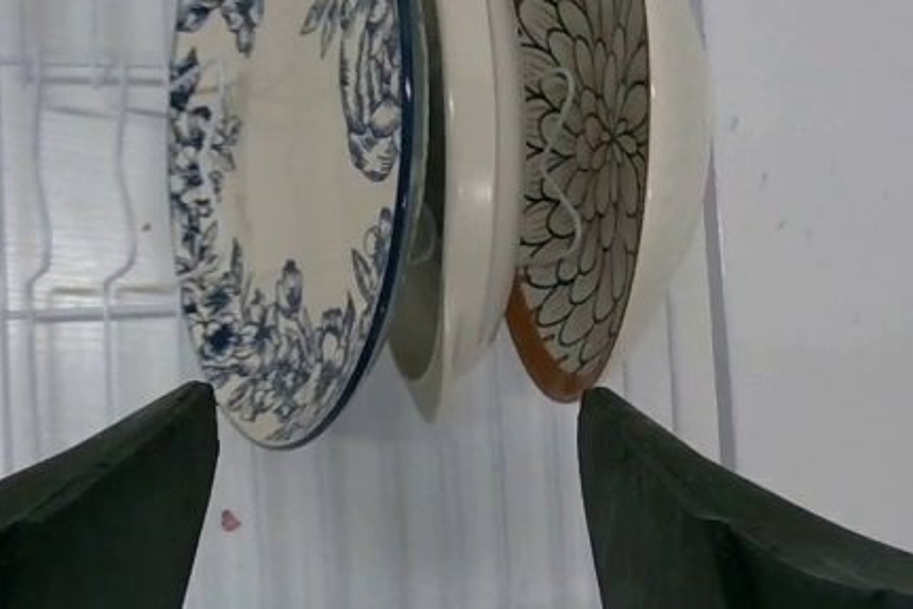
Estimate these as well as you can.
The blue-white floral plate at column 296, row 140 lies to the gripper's left.
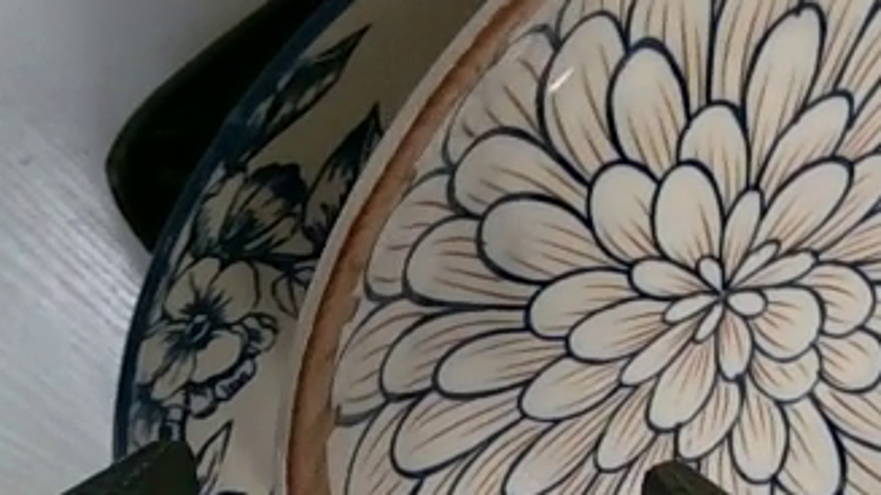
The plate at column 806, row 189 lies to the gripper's right.
